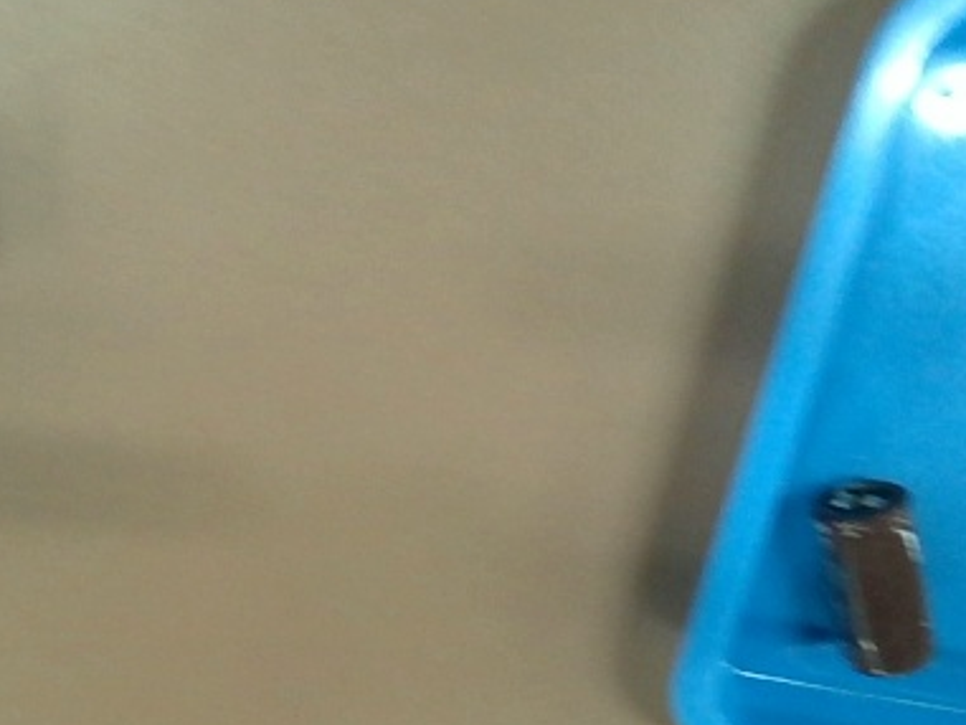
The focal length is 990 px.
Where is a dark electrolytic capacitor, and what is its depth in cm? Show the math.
Position in the image: (865, 520)
Endpoints: (857, 483), (899, 673)
Apparent size = √((899 - 857)² + (673 - 483)²) = 195 px
Physical size ≈ 6.6 cm
Depth = focal length × physical size / apparent size = 990 × 6.6 / 195 = 33.5 cm
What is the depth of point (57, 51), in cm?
30.4
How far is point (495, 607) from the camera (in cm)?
36.3
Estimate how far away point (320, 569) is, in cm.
36.3
